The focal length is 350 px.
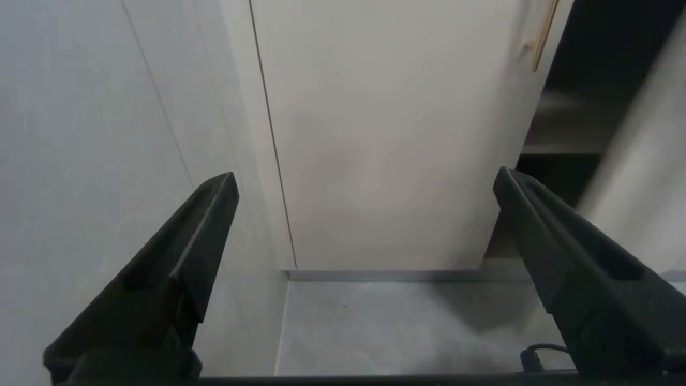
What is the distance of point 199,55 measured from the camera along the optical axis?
0.345 meters

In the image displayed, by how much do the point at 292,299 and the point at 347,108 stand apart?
1.574 feet

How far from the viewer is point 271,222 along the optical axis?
2.162ft

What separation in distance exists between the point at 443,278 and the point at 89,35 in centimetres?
80.4

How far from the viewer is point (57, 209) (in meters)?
0.185

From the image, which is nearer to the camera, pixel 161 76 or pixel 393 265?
pixel 161 76

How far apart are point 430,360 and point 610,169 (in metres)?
0.487

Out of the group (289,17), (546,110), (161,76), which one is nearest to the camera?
(161,76)

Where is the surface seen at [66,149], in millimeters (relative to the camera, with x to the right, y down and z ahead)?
(-149, -26, 189)

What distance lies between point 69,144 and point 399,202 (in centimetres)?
51.3

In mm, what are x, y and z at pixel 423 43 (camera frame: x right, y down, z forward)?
(105, -195, 444)

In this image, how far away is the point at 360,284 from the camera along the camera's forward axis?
83.6cm

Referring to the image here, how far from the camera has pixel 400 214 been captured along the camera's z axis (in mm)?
656

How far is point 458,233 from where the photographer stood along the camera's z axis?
2.269 ft

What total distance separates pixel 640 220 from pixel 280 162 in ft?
2.342

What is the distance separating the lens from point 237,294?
474mm

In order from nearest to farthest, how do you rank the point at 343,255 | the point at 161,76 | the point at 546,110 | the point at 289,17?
the point at 161,76 → the point at 289,17 → the point at 546,110 → the point at 343,255

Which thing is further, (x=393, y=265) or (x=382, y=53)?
(x=393, y=265)

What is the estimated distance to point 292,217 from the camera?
65.7cm

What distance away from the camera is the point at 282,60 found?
0.457 metres

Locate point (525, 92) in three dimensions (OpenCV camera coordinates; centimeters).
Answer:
(26.3, -14.8, 49.6)

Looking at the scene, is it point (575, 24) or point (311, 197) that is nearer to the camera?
point (575, 24)

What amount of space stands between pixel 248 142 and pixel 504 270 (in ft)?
2.097
